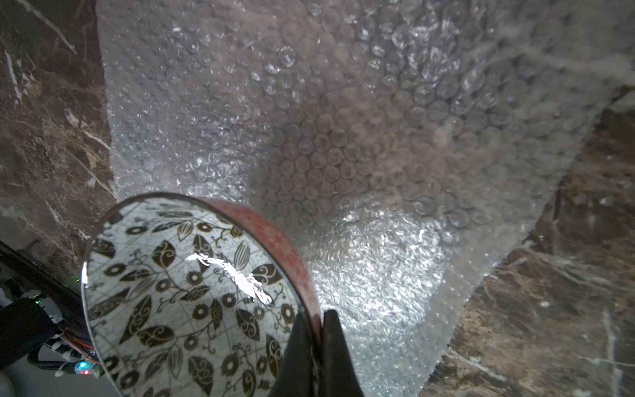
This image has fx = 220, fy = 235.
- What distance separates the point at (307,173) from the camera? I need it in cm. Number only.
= 15.3
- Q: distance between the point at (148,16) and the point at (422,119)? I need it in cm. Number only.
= 19.0
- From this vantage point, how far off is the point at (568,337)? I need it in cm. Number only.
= 13.6
